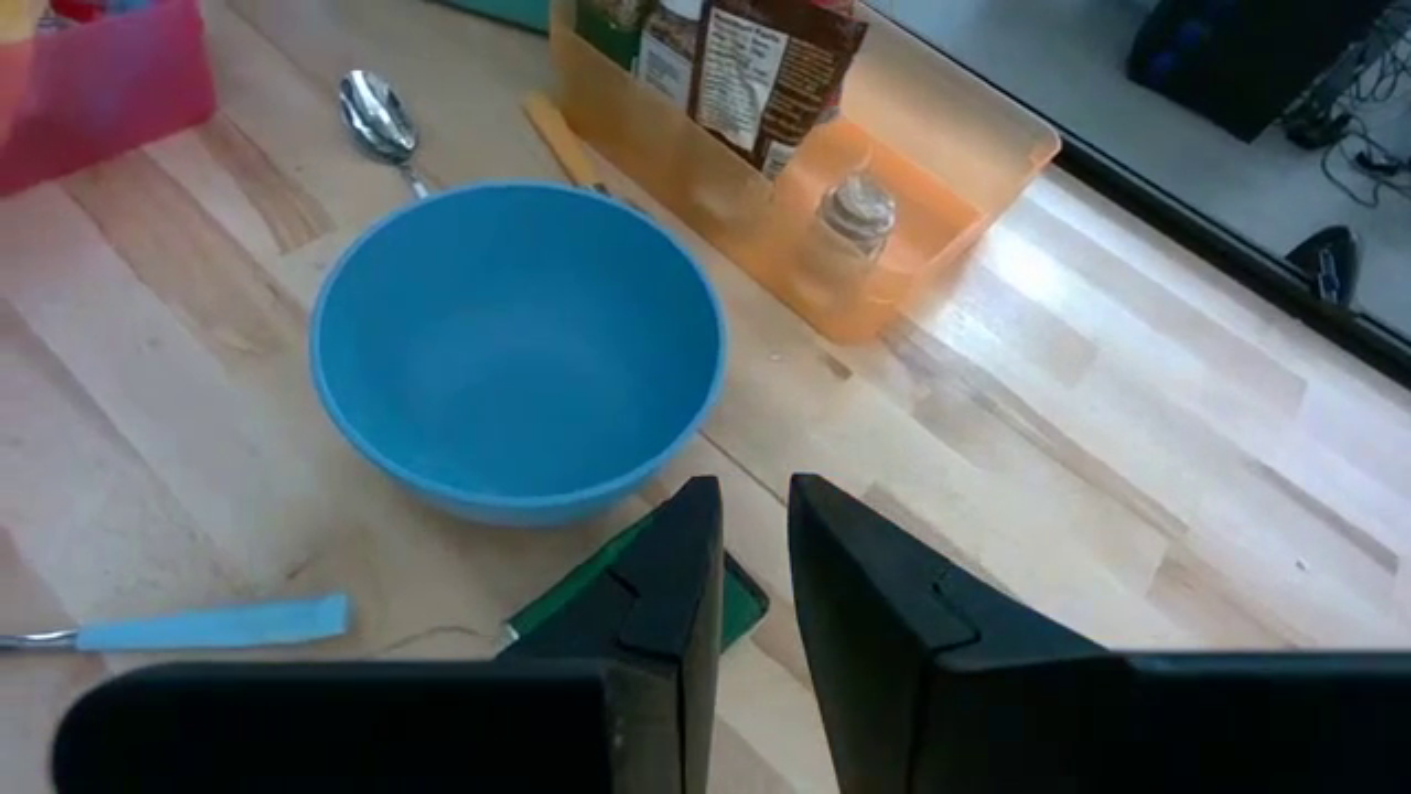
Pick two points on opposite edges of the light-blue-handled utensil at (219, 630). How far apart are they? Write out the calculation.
Physical span ≈ 9.7 cm
Edges: (58, 650), (349, 614)
Span in pixels = sqrt((349 - 58)^2 + (650 - 614)^2) = 293 px
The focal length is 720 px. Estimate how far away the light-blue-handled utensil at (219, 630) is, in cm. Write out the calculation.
Distance = focal length * physical span / span in pixels = 720 * 9.7 / 293 = 23.8 cm
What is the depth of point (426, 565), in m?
0.281
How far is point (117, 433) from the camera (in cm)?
28.6
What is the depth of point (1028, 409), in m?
0.384
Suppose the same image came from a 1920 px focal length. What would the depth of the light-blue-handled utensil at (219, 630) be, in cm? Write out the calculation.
Distance = focal length * physical span / span in pixels = 1920 * 9.7 / 293 = 63.6 cm
